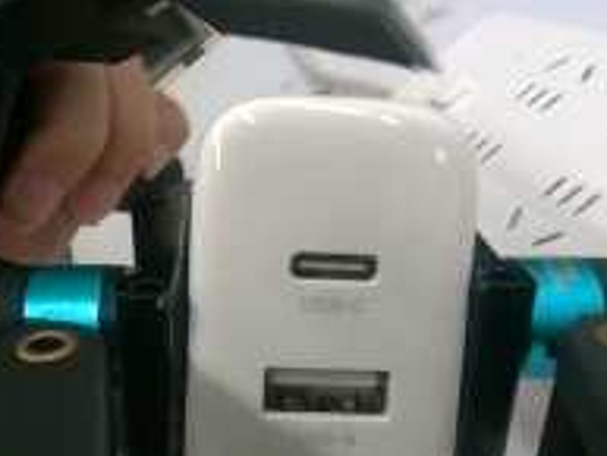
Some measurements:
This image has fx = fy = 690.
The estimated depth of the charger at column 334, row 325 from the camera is 8.3 cm.
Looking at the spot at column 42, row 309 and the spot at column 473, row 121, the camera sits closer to the spot at column 42, row 309.
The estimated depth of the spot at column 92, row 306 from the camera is 8.2 cm.
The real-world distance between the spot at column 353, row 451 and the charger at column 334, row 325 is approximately 1.6 cm.
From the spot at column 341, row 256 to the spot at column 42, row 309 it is 3.7 cm.
